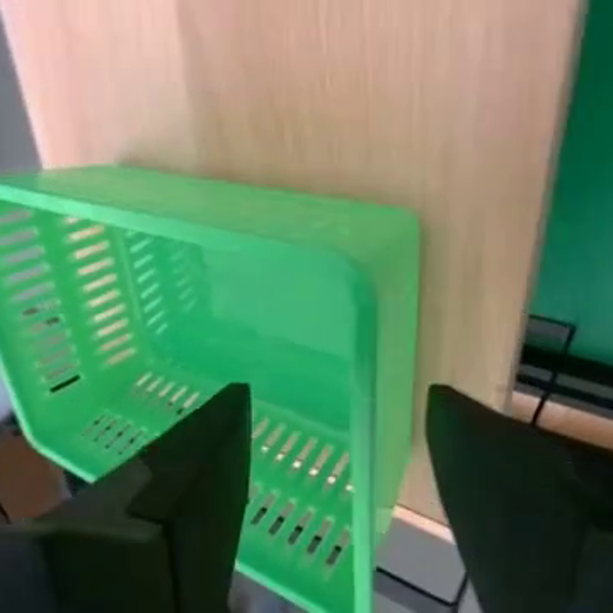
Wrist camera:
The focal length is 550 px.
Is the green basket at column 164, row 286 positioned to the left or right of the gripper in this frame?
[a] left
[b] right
a
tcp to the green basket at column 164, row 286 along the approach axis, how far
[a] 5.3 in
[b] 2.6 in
a
